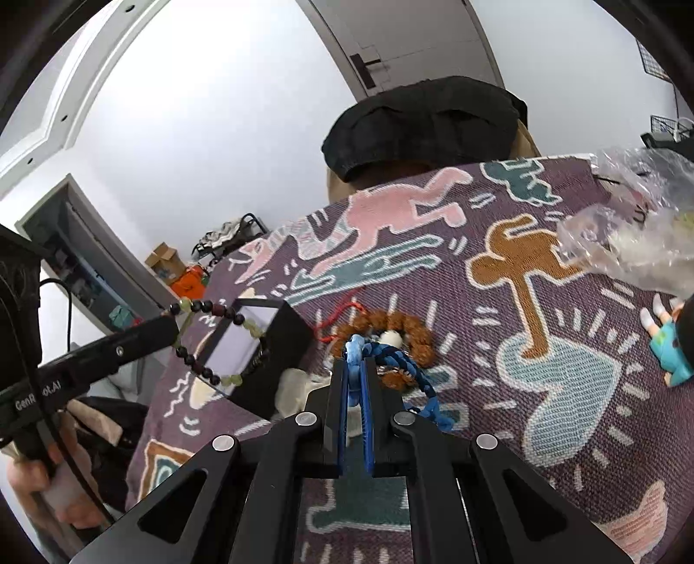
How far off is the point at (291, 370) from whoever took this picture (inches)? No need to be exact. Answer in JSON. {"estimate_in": 11}
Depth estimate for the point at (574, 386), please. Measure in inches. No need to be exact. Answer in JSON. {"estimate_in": 6}
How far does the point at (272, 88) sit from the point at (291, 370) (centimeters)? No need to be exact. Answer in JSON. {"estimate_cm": 165}
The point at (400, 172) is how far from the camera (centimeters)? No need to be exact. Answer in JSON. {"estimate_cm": 57}
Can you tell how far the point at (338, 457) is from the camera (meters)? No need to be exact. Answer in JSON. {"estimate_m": 0.07}
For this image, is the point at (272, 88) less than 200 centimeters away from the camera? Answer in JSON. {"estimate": true}
